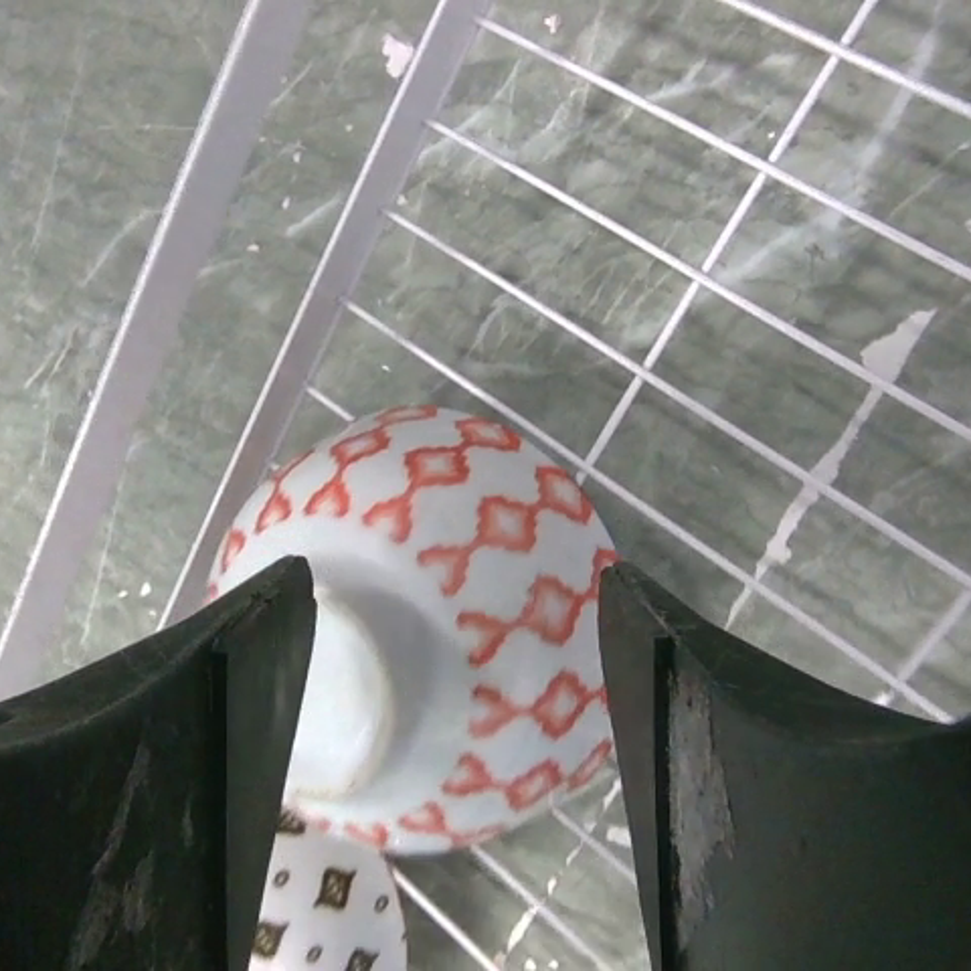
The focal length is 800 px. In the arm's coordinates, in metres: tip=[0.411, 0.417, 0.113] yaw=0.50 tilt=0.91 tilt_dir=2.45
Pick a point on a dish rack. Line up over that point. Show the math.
Dish rack: at (587, 925)
Spot straight below the gripper: (506, 556)
Gap right in the image: about -0.008 m, after correcting for the viewing angle (in raw pixels, the point is right of the landing spot)
Gap up in the image: about -0.132 m
Image right, in the arm's axes = (cos(yaw), sin(yaw)) = (cos(0.50), sin(0.50)) = (0.878, 0.479)
Image up, in the arm's axes = (-sin(yaw), cos(yaw)) = (-0.479, 0.878)
Move = gap right * image right + gap up * image up = -0.008 * (0.878, 0.479) + (-0.132) * (-0.479, 0.878) = (0.056, -0.120) m
New position = tip + move = (0.411, 0.417) + (0.056, -0.120) = (0.467, 0.297) m
Distance to move = sqrt(0.056^2 + (-0.120)^2) = 0.132 m
Already lined up (within 0.02 m)? 0.132 >= 0.02, so no
